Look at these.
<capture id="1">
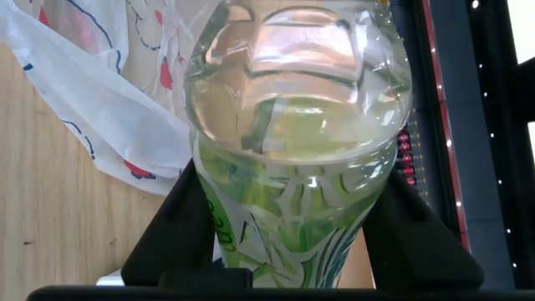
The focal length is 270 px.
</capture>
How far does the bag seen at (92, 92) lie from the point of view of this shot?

roughly 14.2 cm

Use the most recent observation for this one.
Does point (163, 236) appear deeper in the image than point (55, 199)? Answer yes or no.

no

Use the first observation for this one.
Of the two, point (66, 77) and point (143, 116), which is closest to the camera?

point (66, 77)

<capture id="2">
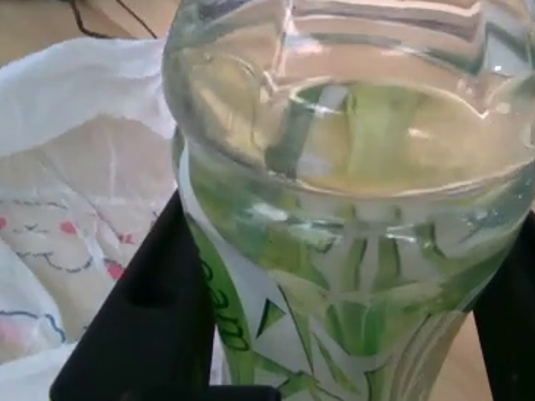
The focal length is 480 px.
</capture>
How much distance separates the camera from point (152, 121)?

roughly 45.0 cm

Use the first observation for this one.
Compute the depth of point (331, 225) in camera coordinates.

roughly 7.9 cm

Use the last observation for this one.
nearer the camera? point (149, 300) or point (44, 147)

point (149, 300)

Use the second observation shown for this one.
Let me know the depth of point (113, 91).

roughly 41.7 cm

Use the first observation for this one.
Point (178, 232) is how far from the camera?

roughly 7.6 cm

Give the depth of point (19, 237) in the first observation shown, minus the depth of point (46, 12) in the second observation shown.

-50.1 cm

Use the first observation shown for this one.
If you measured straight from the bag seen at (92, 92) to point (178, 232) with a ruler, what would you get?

roughly 10.7 cm

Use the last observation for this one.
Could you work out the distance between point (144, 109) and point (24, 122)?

roughly 10.6 cm

